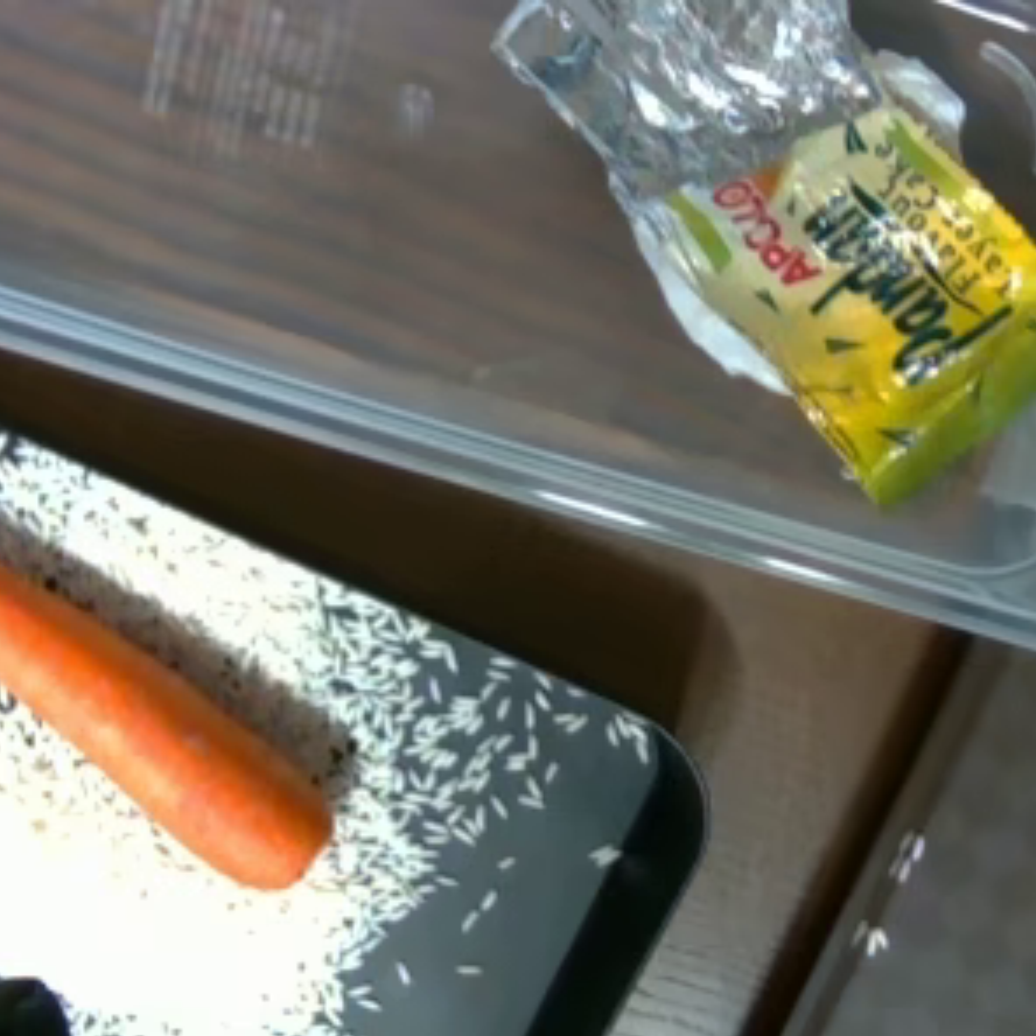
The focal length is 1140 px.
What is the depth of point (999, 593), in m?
0.185
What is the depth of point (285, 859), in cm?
26.4
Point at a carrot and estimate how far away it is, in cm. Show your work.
Position in the image: (201, 771)
Endpoints: (42, 717), (109, 631)
Apparent size = √((109 − 42)² + (717 − 631)²) = 109 px
Actual size ≈ 2.5 cm
Depth = focal length × actual size ÷ apparent size = 1140 × 2.5 ÷ 109 = 26.1 cm
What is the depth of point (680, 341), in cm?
26.5
